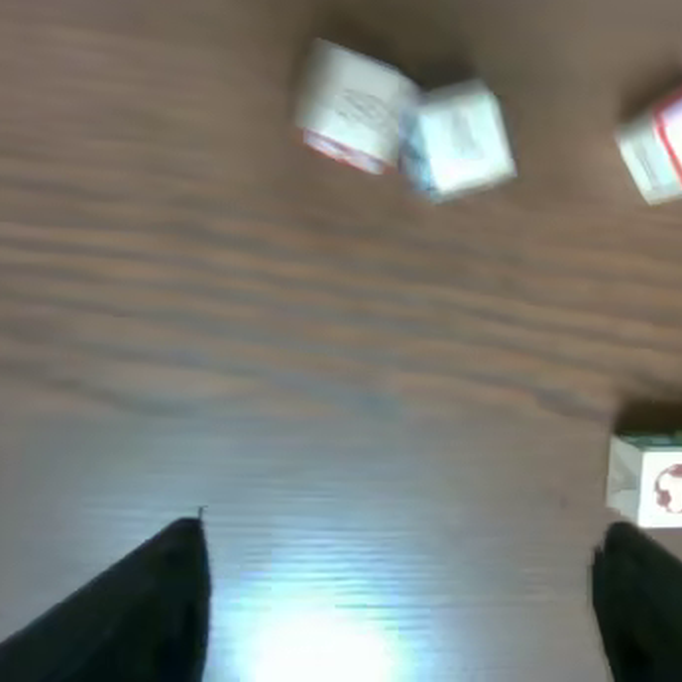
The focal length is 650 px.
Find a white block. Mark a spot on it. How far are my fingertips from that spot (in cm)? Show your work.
Where the fingertips would meet: at (396, 554), depth ≈ 9.5 cm
White block: at (361, 96), depth ≈ 22.4 cm
Ahead = object depth - fingertip depth = 22.4 - 9.5 = 12.9 cm
Right of the fingertips ≈ -1.3 cm
Down from the fingertips ≈ -11.4 cm
Straight-line distance = sqrt(ahead^2 + right^2 + down^2) = sqrt(12.9^2 + (-1.3)^2 + (-11.4)^2) = 17.3 cm
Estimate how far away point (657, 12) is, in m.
0.271
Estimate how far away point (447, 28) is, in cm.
25.7
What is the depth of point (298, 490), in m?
0.260
